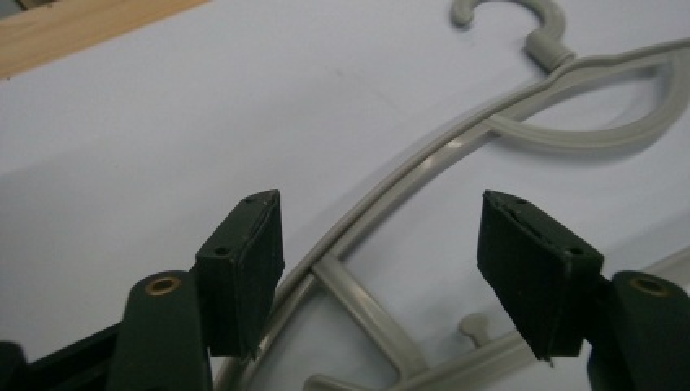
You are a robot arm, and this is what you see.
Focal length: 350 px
Point (101,344) or point (31,271), which one's closer?
point (101,344)
Estimate how far from the lens point (331,96) is. (Unit: cm)
approximately 18.3cm
Depth of point (547,248) from the viewer (cm)?
approximately 7.1cm
How far is point (396,289) from point (101,344) (cm)?
approximately 9.9cm
Estimate depth: point (661,186). (Unit: cm)
approximately 15.7cm
